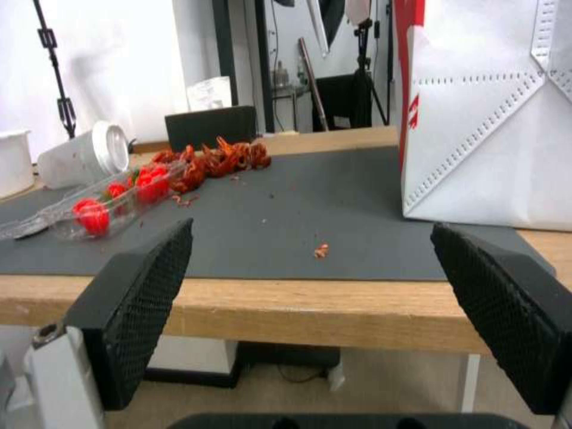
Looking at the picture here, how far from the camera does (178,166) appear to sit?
0.452 metres

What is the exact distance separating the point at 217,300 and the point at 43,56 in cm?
110.3

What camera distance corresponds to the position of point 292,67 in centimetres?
268.2

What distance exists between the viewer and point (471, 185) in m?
0.247

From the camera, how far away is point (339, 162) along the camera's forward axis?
49.7cm

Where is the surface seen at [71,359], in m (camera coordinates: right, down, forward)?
(-0.047, 0.023, 0.062)

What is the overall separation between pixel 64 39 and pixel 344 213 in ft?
3.396

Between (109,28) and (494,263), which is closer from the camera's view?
(494,263)

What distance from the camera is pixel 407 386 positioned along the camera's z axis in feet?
3.520

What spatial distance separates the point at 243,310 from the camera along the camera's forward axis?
0.198 metres

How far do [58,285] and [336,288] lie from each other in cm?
24.5

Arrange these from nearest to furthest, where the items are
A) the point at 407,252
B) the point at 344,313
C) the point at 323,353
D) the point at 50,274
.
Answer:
the point at 344,313 < the point at 407,252 < the point at 50,274 < the point at 323,353

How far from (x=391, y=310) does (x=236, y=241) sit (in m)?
0.161

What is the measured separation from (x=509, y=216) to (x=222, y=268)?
24.5 centimetres

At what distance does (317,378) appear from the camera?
1.137 m

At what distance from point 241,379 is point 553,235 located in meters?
1.130

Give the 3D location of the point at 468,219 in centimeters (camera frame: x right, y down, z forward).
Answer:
(16.0, 0.2, 25.4)

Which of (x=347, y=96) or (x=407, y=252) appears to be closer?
(x=407, y=252)

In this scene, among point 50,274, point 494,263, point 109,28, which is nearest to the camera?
point 494,263

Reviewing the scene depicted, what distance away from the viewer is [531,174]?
0.753 feet

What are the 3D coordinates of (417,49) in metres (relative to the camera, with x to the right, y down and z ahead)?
(0.107, -0.103, 0.235)

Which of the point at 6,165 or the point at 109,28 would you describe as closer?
the point at 6,165

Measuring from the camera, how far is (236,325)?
202 millimetres
